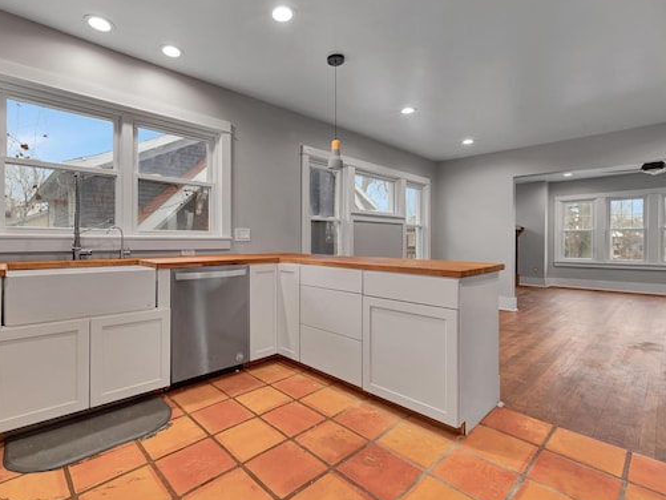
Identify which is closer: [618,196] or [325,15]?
[325,15]

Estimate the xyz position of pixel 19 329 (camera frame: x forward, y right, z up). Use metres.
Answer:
(1.58, -1.57, -0.39)

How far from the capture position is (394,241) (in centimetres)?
521

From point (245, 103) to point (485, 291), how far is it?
105 inches

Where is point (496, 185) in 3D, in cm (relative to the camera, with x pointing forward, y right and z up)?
(557, 252, 102)

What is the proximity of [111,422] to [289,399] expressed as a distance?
1027mm

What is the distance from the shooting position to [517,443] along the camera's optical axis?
185cm

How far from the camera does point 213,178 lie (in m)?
3.08

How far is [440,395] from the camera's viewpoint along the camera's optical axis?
6.21 ft

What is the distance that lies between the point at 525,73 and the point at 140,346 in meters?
3.62

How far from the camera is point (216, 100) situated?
9.83 feet

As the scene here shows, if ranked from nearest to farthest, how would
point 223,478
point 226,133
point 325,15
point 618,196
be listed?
point 223,478 < point 325,15 < point 226,133 < point 618,196

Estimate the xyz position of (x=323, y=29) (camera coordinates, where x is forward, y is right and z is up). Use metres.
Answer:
(2.26, -0.07, 1.47)

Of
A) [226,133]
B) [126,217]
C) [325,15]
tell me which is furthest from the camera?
[226,133]

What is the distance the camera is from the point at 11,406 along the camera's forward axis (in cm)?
157

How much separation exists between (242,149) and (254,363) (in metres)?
1.96

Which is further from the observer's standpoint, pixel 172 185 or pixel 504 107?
pixel 504 107

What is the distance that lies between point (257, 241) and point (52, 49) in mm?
2091

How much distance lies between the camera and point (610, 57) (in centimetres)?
277

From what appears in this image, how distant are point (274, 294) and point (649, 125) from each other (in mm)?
4896

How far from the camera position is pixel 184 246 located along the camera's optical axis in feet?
9.18

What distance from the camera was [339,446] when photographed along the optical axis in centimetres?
174
